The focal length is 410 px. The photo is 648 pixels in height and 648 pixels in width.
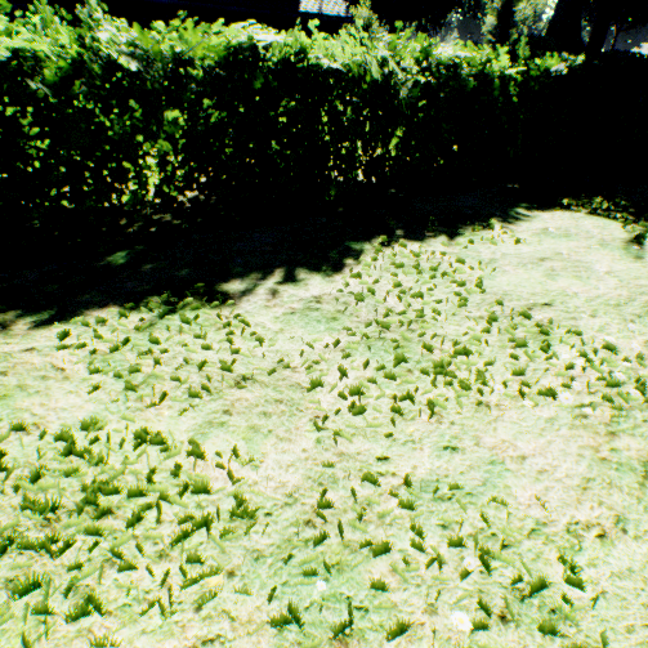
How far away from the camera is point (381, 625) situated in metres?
1.88

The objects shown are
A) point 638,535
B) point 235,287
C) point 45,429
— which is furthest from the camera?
point 235,287

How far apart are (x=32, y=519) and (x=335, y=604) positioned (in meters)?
1.53

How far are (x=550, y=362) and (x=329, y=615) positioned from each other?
8.15 ft

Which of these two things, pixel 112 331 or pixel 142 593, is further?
pixel 112 331

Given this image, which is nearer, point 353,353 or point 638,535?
point 638,535

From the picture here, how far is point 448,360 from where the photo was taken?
3418 millimetres

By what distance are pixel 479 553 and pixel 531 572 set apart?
0.77 feet

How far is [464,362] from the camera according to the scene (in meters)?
3.37

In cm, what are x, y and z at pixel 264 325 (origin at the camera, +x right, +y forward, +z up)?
(-54, 380, 0)

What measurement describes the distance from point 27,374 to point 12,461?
0.82 meters

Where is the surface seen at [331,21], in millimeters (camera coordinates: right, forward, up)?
(273, 14181, 10860)

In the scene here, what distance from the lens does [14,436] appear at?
248cm

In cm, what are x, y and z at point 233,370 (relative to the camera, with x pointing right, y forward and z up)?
(-72, 332, -36)

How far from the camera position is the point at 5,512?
2120 mm

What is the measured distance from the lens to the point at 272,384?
324cm

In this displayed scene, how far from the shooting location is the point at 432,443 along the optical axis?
9.22 ft

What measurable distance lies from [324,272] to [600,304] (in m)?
2.84

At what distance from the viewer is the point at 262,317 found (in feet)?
12.7

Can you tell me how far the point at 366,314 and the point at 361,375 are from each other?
84 centimetres

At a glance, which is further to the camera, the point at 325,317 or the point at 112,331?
the point at 325,317

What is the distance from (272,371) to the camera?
333cm

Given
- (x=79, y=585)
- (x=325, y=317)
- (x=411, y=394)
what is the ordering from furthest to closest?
(x=325, y=317) → (x=411, y=394) → (x=79, y=585)
